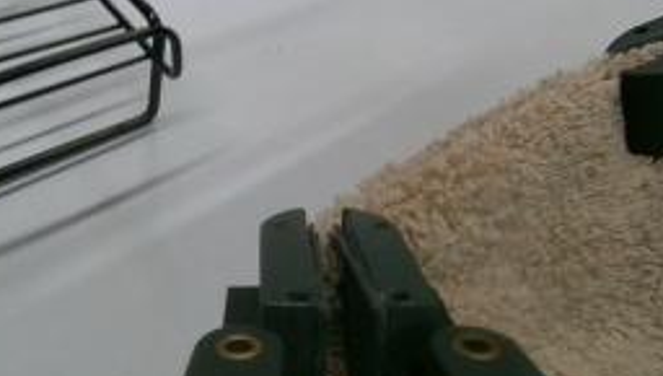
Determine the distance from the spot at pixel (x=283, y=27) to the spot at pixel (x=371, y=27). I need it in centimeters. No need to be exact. Just about 5 cm.
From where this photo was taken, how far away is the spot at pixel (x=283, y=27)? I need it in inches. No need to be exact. Close to 11 in.
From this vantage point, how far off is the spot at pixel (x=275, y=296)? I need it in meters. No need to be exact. It's 0.08 m away.
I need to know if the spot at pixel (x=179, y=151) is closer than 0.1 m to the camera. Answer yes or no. no
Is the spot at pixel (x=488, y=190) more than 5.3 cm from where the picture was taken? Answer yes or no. yes
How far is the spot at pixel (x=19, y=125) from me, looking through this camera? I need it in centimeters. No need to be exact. Roughly 19 cm from the viewpoint.
